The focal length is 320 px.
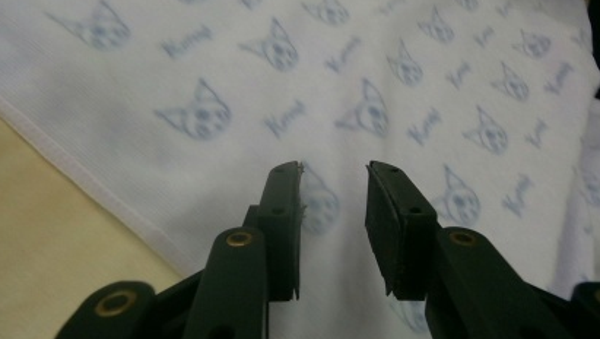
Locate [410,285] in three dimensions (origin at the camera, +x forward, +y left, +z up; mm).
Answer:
(77, -27, -29)

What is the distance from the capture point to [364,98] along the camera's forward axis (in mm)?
170

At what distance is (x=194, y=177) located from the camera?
11.6 cm

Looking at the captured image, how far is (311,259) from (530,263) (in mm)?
126

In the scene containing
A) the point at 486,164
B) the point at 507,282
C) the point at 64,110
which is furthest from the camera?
the point at 486,164

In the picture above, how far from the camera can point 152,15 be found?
6.18 inches

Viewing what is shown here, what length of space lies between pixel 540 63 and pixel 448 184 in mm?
159

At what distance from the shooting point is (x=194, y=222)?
0.361 ft

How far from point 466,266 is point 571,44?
30.8 centimetres

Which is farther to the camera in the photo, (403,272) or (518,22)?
(518,22)

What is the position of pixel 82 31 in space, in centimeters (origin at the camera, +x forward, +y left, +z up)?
(14.6, 10.1, 6.4)

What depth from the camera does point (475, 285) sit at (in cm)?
5.7

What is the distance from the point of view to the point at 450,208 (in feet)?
0.547

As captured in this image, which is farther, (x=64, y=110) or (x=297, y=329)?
(x=64, y=110)

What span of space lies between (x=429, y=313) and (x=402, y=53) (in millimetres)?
171

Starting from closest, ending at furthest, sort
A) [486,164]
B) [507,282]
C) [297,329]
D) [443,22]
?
[507,282], [297,329], [486,164], [443,22]

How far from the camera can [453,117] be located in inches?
7.55

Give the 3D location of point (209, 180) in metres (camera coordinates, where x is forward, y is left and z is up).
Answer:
(0.117, 0.033, -0.004)

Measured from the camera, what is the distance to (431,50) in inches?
8.42

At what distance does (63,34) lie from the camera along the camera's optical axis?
0.142 metres

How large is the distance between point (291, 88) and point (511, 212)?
0.141 m

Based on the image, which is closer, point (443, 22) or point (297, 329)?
point (297, 329)

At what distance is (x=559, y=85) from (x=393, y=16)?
144 millimetres
